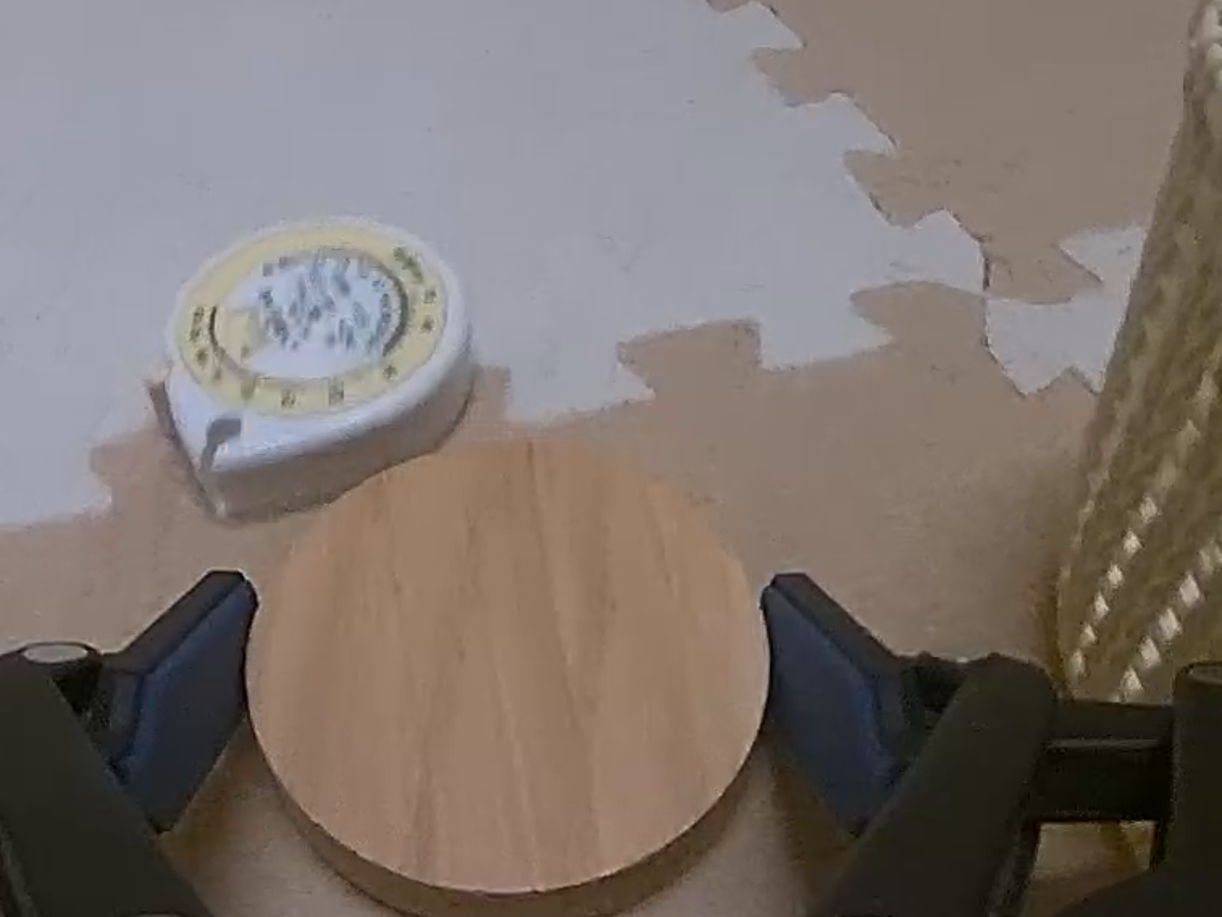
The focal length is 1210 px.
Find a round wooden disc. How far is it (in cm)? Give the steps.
Position in the image: (507, 659)
Opposite edges: (249, 686), (765, 677)
Apparent size = sqrt((765 - 249)**2 + (686 - 677)**2) = 516 px
Physical size ~ 6.1 cm
Distance from the camera = focal length * physical size / apparent size = 1210 * 6.1 / 516 = 14.3 cm
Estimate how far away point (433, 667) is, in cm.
13.9
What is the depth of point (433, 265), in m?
0.21
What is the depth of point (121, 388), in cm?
21.0
